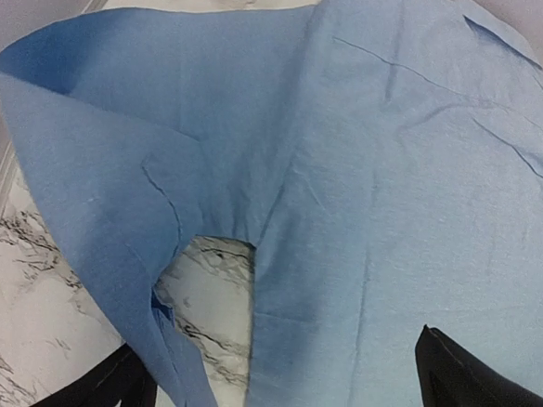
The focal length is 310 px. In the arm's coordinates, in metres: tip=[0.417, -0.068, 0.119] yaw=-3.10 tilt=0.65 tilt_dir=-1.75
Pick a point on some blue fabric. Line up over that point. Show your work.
Blue fabric: at (377, 135)
Spot straight below the gripper: (262, 303)
Offset right in the image ≈ 0.091 m
Offset up in the image ≈ 0.122 m
Image right, in the arm's axes = (cos(yaw), sin(yaw)) = (cos(-3.10), sin(-3.10)) = (-0.999, -0.042)
Image up, in the arm's axes = (-sin(yaw), cos(yaw)) = (0.042, -0.999)
Move = offset right * image right + offset up * image up = 0.091 * (-0.999, -0.042) + 0.122 * (0.042, -0.999) = (-0.086, -0.126) m
Target = tip + move = (0.417, -0.068) + (-0.086, -0.126) = (0.331, -0.194) m
Distance to move = sqrt((-0.086)^2 + (-0.126)^2) = 0.153 m
Already lined up (within 0.02 m)? 0.153 >= 0.02, so no
